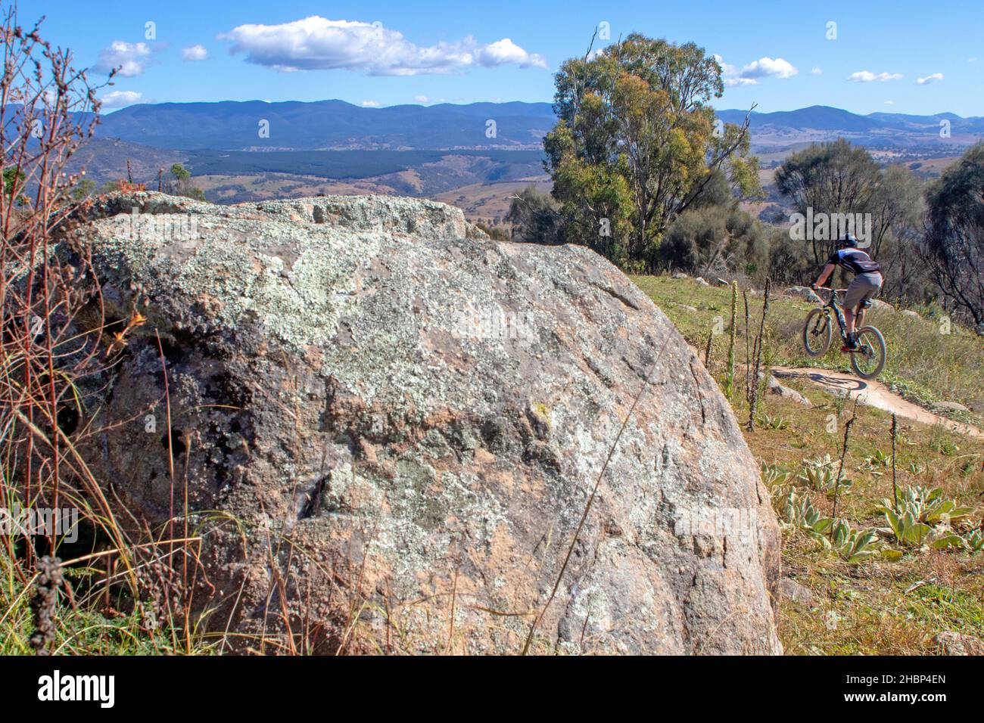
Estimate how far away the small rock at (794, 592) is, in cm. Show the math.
Endpoints: (780, 585), (812, 599)
Physical size ≈ 19.0 cm
Size in the image = √((812 − 780)² + (599 − 585)²) = 35 px
Focal length ≈ 690 px
Depth = focal length × physical size ÷ size in the image = 690 × 19.0 ÷ 35 = 374.6 cm
